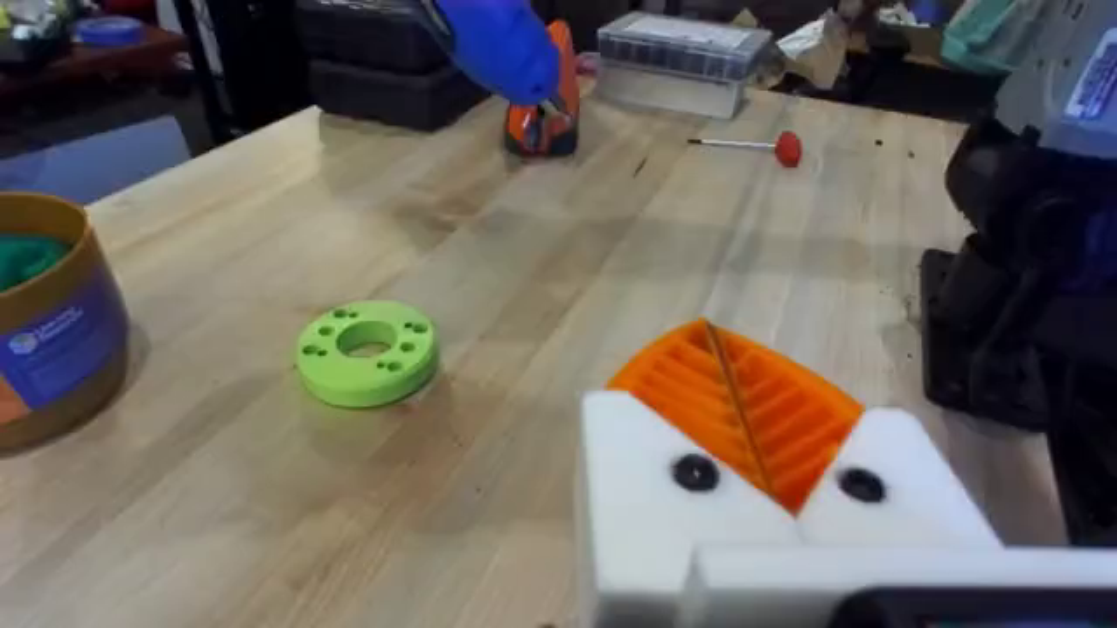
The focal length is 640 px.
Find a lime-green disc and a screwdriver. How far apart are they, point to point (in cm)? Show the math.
Lime-green disc: pixel (351, 381), depth ~ 37.8 cm
Screwdriver: pixel (789, 147), depth ~ 70.3 cm
Gap in the image plane ~ 44.4 cm
Depth gap = 70.3 - 37.8 = 32.5 cm
Straight-line distance = sqrt(gap in the image plane**2 + depth gap**2) = sqrt(44.4**2 + 32.5**2) = 55.0 cm
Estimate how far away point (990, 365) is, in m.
0.41
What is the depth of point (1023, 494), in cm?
35.6
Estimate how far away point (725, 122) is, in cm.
80.0
